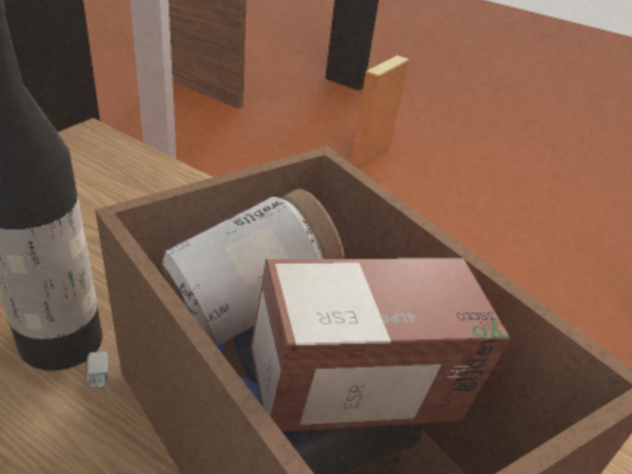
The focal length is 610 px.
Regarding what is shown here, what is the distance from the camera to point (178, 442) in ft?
1.37

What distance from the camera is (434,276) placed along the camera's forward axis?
368mm

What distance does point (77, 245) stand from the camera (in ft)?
1.53

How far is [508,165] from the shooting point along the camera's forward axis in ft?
9.32

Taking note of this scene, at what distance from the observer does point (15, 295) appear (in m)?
0.46

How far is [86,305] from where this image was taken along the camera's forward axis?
498 millimetres
